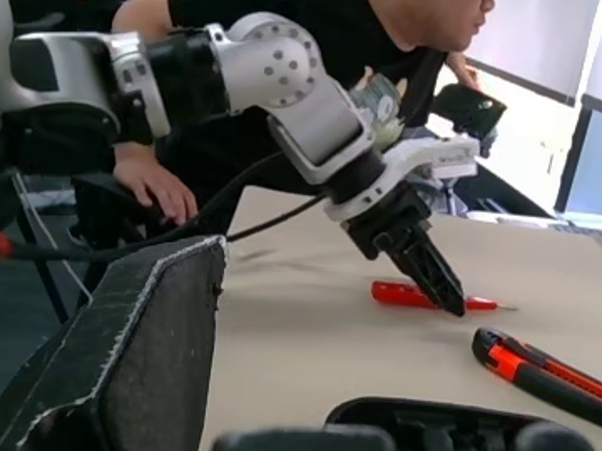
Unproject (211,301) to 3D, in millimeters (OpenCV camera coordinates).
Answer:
(-13, 11, 99)

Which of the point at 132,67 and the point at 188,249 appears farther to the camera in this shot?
the point at 132,67

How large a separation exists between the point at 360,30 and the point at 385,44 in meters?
0.05

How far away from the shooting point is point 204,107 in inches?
16.85

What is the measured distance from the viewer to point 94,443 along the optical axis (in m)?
0.06

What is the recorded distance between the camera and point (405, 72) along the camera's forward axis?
1030mm

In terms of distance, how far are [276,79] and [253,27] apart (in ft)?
0.12

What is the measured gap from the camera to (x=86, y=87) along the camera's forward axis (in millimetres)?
394

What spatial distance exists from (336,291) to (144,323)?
17.27 inches

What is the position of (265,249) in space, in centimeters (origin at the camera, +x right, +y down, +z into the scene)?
(-2.8, 1.9, 55.8)

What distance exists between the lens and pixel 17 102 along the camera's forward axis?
37.6 cm

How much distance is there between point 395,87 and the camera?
103.2cm

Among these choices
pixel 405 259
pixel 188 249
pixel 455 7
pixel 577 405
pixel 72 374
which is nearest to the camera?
pixel 72 374

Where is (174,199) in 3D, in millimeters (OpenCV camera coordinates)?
(-176, -38, 976)

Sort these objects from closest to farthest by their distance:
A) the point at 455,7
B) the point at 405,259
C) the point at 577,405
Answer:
the point at 577,405, the point at 405,259, the point at 455,7

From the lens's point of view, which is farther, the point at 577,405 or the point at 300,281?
the point at 300,281

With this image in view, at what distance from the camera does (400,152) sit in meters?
0.47

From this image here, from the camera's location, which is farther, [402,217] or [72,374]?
[402,217]

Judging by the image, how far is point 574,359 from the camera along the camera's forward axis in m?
0.45

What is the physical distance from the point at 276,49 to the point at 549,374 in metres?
0.27

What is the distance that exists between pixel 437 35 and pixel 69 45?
27.27 inches

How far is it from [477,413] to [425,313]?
0.512 feet

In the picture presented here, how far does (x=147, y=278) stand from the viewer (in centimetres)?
7.6
